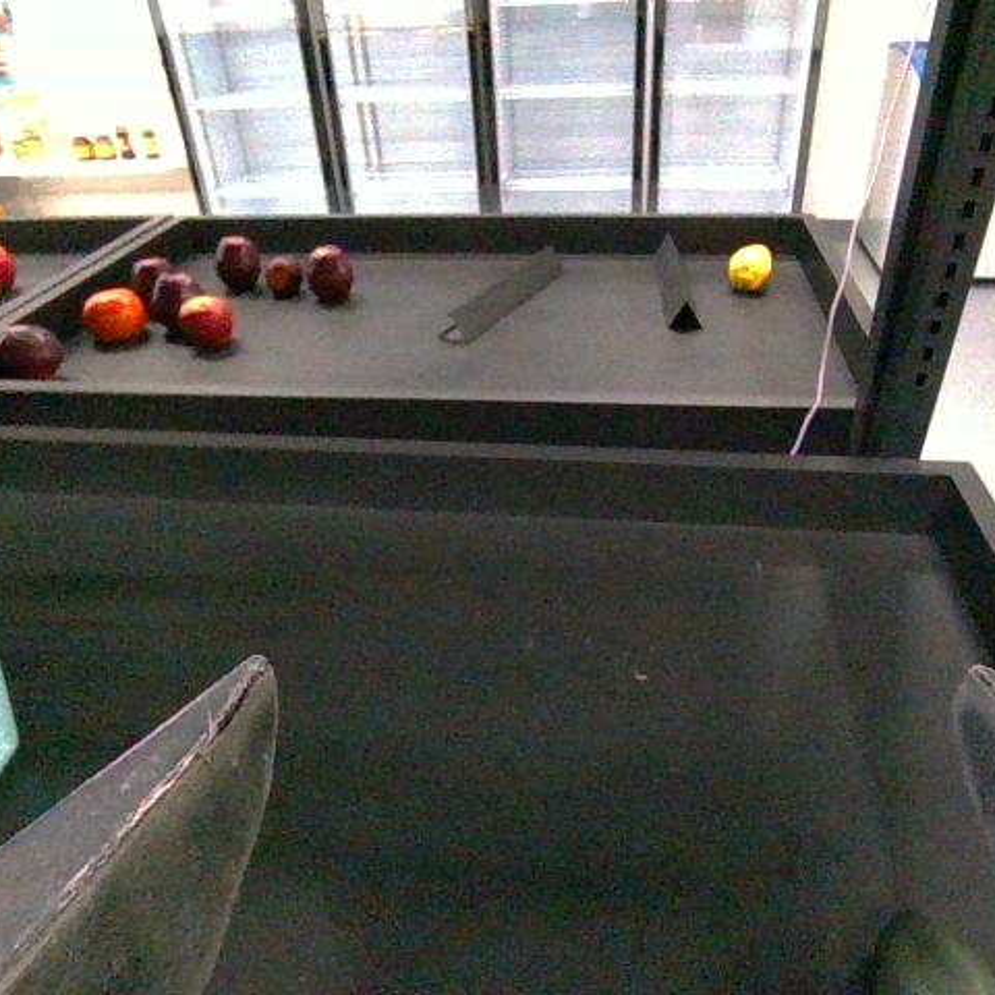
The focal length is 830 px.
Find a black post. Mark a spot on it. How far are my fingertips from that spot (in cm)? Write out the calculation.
Where the fingertips would meet: pixel (612, 692), depth ≈ 10.0 cm
Black post: pixel (987, 42), depth ≈ 58.0 cm
Ahead = object depth − fingertip depth = 58.0 − 10.0 = 48.0 cm
Right of the fingertips ≈ 30.4 cm
Down from the fingertips ≈ -35.2 cm
Straight-line distance = √(ahead² + right² + down²) = √(48.0² + 30.4² + (-35.2)²) = 66.8 cm
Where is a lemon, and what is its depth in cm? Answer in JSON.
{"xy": [751, 260], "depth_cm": 130.5}
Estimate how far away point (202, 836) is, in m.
0.080
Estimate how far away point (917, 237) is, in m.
0.690
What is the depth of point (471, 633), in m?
0.688
